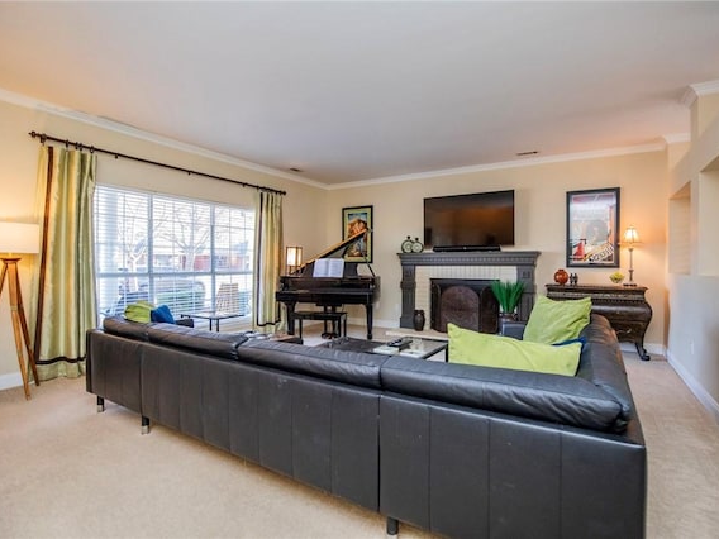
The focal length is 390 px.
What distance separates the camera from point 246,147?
16.5 ft

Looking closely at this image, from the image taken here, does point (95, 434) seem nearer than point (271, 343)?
No

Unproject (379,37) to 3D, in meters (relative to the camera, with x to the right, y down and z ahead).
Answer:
(0.13, -1.54, 2.57)

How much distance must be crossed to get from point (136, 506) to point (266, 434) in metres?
0.69

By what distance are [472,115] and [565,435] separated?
3415 millimetres

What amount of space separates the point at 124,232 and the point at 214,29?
9.18 feet

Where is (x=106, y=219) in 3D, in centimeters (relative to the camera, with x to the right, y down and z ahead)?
(-273, -54, 422)

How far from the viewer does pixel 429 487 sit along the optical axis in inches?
58.4

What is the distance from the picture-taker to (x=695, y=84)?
10.6 ft

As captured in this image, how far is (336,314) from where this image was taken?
5.63m

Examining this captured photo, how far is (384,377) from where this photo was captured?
1.63 meters

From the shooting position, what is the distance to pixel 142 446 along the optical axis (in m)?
2.45

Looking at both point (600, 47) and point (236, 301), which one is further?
point (236, 301)

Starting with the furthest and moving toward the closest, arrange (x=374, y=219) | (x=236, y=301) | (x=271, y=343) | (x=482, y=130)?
(x=374, y=219)
(x=236, y=301)
(x=482, y=130)
(x=271, y=343)

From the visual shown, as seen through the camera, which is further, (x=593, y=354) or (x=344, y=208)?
(x=344, y=208)

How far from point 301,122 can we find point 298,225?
2.78 metres

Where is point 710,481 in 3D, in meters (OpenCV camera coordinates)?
(1.90, 1.14, 2.09)

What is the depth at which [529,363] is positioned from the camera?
159 cm

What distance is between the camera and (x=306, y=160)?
5.60m

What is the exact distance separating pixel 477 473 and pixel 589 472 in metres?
0.36

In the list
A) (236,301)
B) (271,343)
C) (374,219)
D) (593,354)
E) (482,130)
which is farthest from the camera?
(374,219)

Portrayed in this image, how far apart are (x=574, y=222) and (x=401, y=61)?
366cm

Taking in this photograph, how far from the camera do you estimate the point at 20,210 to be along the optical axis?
3595mm
